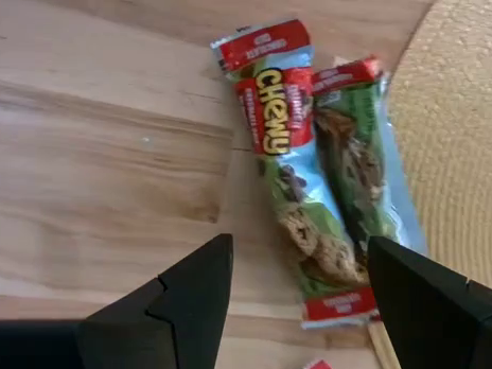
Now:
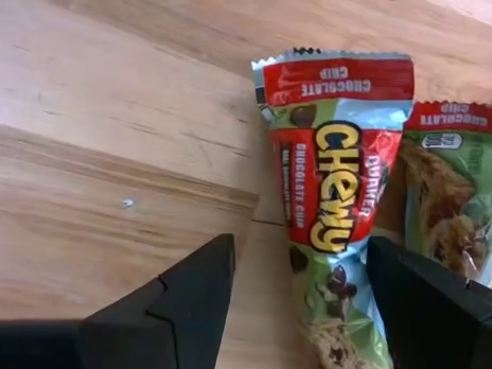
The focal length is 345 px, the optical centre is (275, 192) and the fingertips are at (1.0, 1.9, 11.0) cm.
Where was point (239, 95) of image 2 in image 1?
[210, 62]
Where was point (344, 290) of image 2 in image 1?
[292, 177]
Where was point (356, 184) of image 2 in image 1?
[285, 106]
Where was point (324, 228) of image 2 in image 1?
[270, 138]
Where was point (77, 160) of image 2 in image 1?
[113, 114]
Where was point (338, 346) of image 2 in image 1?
[302, 225]
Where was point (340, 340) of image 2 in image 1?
[302, 221]
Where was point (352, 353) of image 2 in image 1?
[313, 229]
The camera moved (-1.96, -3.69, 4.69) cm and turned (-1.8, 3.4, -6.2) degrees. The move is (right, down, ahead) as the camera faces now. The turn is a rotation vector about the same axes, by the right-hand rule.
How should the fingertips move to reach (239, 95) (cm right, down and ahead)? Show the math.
Match in image 1: (210, 62)
Lens distortion: small
Without the rotation = (210, 62) rotated by (1.8, -3.4, 6.2) degrees = (203, 40)
Shift in y = 40 - 95 = -55 px
Pixels from centre = 40 - 192 = -152 px
Depth = (focal length * move down - pixels from centre * move ahead) / shift = (345 * (-3.69) - (-152) * 4.69) / (-55) = (-1273.05 - (-712.88)) / (-55) = -560.17 / (-55) = 10.2 cm
Right of the camera = (x - centre x) * depth / focal length = (239 - 275) * 10.2 / 345 = -1.1 cm
Down from the camera = (y - centre y) * depth / focal length = (95 - 192) * 10.2 / 345 = -2.9 cm
Offset = (right, down, depth) - fingertips = (-1.1, -2.9, 10.2) - (1.0, 1.9, 11.0) = (-2.1, -4.8, -0.8) cm
Between the fingers? no
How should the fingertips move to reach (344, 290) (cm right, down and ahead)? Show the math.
Match in image 1: (292, 177)
Lens distortion: small
Without the rotation = (292, 177) rotated by (1.8, -3.4, 6.2) degrees = (274, 167)
Shift in y = 167 - 290 = -123 px
Pixels from centre = 167 - 192 = -25 px
Depth = (focal length * move down - pixels from centre * move ahead) / shift = (345 * (-3.69) - (-25) * 4.69) / (-123) = (-1273.05 - (-117.25)) / (-123) = -1155.8 / (-123) = 9.4 cm
Right of the camera = (x - centre x) * depth / focal length = (344 - 275) * 9.4 / 345 = 1.9 cm
Down from the camera = (y - centre y) * depth / focal length = (290 - 192) * 9.4 / 345 = 2.7 cm
Offset = (right, down, depth) - fingertips = (1.9, 2.7, 9.4) - (1.0, 1.9, 11.0) = (0.9, 0.8, -1.6) cm
Between the fingers? yes
